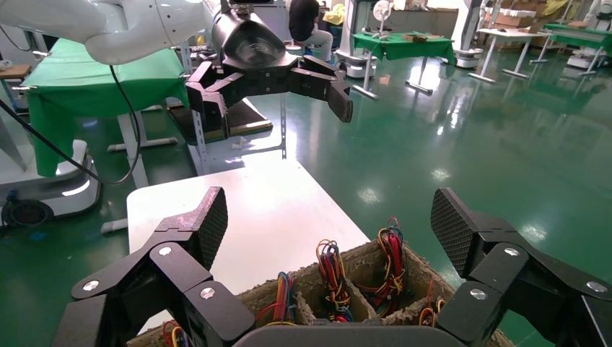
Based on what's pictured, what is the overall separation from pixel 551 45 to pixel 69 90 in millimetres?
7446

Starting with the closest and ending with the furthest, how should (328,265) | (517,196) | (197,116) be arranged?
(328,265), (197,116), (517,196)

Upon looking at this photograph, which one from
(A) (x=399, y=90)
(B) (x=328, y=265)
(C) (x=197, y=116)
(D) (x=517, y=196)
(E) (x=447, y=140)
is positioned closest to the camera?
(B) (x=328, y=265)

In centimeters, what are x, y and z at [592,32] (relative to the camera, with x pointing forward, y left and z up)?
(524.3, -476.2, 242.4)

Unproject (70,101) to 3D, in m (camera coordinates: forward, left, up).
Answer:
(1.211, 0.925, 0.292)

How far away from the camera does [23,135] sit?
5.485 feet

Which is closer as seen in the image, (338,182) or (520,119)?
(338,182)

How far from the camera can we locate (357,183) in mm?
2304

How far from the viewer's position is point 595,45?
17.044 feet

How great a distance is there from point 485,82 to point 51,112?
4.862 metres

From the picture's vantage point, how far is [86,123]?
285.1cm

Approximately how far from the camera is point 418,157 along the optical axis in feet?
8.592

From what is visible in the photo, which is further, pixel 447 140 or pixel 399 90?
pixel 399 90

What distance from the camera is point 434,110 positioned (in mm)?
3487

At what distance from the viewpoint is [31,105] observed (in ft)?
3.883

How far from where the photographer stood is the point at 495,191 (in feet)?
7.368

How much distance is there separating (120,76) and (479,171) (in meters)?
2.449

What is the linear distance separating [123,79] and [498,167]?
2.619m

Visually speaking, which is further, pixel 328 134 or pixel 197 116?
pixel 328 134

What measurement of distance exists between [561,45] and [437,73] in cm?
315.4

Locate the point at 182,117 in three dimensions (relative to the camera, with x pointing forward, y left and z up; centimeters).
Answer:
(192.7, 77.5, 36.4)

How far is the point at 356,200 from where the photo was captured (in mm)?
2138

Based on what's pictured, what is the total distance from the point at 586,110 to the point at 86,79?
4717 millimetres
